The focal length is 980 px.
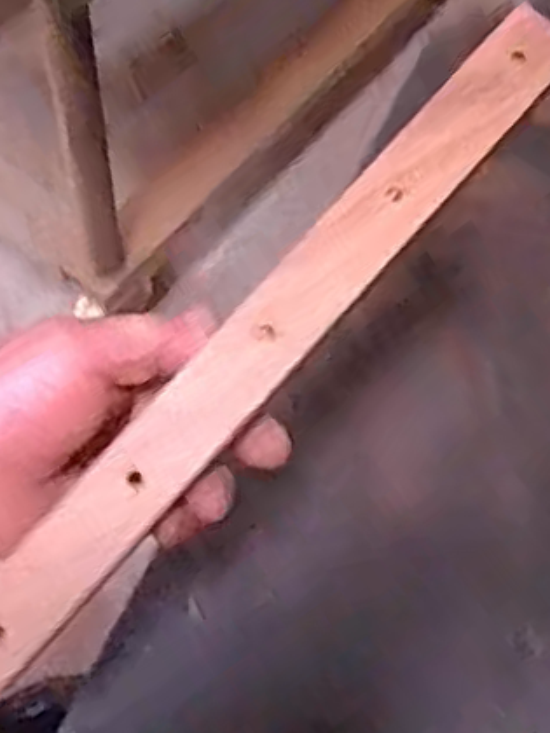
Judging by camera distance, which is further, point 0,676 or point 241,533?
point 0,676

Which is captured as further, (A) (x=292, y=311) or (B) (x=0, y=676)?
(B) (x=0, y=676)

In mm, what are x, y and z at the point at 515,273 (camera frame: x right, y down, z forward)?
(152, -59, 620)

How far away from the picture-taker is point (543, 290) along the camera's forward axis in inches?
24.36

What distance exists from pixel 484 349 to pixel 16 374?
34.0cm

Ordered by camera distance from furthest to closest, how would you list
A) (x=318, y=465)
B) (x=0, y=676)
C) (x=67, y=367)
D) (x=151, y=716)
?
1. (x=0, y=676)
2. (x=318, y=465)
3. (x=151, y=716)
4. (x=67, y=367)

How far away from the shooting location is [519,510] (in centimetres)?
56.2

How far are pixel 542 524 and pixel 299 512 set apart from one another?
0.456 feet

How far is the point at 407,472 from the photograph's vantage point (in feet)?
1.864

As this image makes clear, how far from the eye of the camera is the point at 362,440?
0.572 m

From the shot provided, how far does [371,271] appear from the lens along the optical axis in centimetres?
36.8

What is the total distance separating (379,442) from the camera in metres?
0.573

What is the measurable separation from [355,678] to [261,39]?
156.5 cm

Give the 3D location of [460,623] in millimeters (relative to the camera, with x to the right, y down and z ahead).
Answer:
(102, 142, 539)

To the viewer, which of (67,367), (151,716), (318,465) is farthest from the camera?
(318,465)

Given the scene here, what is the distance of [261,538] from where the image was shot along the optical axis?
1.770 ft

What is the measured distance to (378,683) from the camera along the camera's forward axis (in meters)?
0.534

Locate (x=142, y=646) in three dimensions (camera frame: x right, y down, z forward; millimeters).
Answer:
(-71, 149, 519)

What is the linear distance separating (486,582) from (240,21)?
1526 mm

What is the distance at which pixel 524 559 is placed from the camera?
0.549m

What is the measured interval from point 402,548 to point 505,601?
63 millimetres

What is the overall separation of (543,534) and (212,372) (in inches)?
10.97

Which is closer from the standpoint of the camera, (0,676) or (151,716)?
(151,716)
